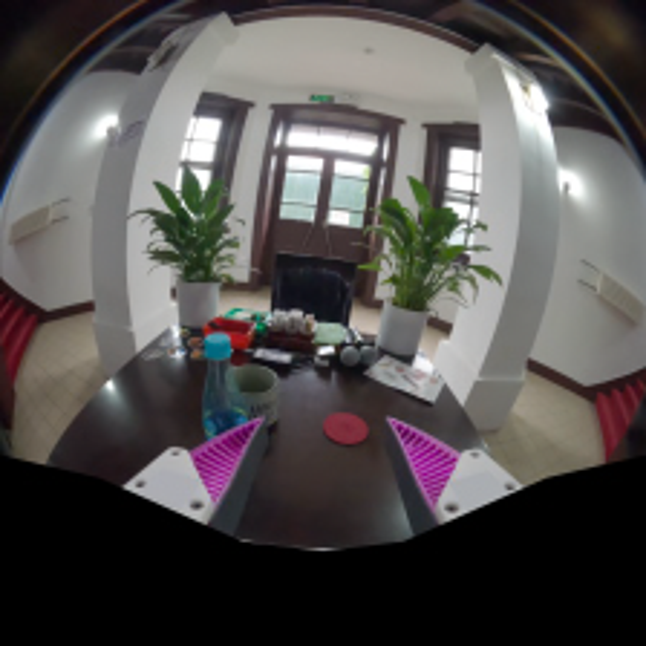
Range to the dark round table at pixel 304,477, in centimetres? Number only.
35
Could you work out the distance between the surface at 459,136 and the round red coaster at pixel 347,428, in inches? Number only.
155
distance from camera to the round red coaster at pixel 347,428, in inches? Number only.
18
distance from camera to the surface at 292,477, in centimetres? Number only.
35
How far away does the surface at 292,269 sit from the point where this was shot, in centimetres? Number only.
127
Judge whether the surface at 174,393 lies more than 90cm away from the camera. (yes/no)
No
